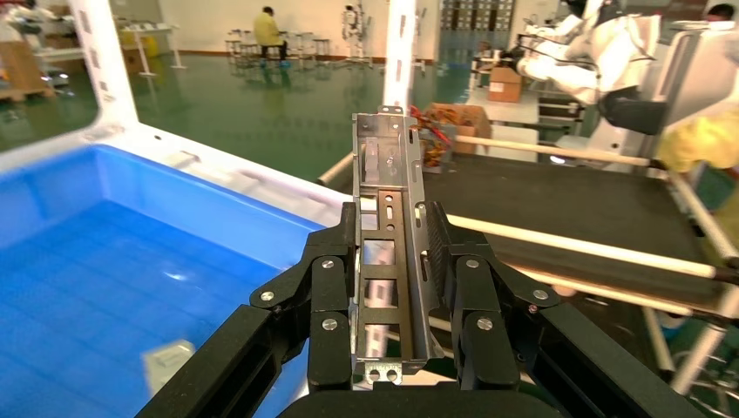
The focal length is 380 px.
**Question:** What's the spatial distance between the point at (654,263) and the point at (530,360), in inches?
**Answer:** Roughly 38.4in.

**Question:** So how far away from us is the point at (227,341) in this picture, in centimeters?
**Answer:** Around 9.0cm.

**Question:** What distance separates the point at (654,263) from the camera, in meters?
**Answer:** Roughly 0.866m from the viewpoint.

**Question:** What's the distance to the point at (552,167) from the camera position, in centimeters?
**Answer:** I'd estimate 145.4cm.

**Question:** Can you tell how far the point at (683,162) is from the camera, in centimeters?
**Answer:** I'd estimate 138.2cm.

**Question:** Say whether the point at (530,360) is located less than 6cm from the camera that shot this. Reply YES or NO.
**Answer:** NO

